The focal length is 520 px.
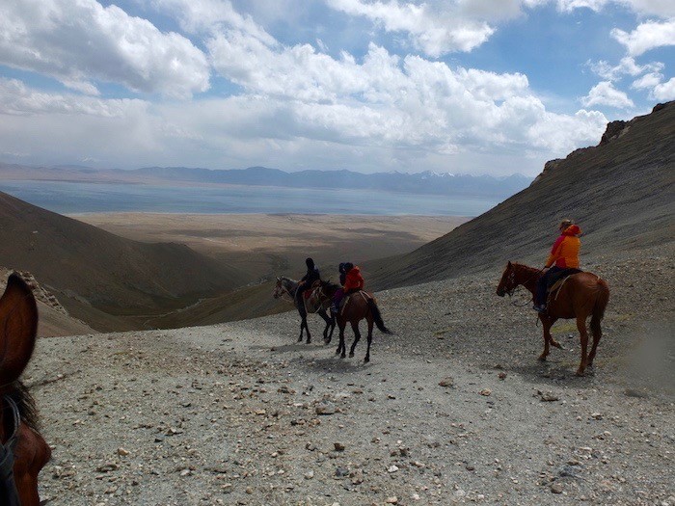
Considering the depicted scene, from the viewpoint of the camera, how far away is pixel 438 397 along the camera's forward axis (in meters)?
9.40

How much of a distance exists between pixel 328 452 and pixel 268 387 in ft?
11.0

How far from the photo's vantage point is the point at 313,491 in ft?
20.2

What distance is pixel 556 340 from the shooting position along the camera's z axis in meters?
13.2

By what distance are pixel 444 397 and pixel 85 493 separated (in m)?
5.90

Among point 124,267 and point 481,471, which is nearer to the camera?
point 481,471

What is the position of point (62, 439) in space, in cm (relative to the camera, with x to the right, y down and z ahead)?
(-407, 275, 771)

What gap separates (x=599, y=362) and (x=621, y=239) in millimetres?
14888

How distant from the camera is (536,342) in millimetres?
13375

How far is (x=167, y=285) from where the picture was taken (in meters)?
72.7

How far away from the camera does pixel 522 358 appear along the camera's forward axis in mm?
12273

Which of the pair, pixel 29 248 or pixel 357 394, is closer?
pixel 357 394

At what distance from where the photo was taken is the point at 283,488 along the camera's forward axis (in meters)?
6.23

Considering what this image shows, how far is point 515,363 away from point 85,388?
9.21 m

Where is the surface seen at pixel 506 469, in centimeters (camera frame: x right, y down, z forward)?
(214, 274, 658)

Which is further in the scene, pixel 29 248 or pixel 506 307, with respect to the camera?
pixel 29 248

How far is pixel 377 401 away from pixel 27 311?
24.6ft

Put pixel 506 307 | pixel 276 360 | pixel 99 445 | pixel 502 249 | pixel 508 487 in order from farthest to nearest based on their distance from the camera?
1. pixel 502 249
2. pixel 506 307
3. pixel 276 360
4. pixel 99 445
5. pixel 508 487

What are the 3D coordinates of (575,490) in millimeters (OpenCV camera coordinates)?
(2754, 2749, 6039)

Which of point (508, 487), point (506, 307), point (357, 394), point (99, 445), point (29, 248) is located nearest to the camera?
point (508, 487)

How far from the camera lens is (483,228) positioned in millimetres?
45344

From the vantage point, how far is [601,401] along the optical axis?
29.7ft

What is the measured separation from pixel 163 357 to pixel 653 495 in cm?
1144
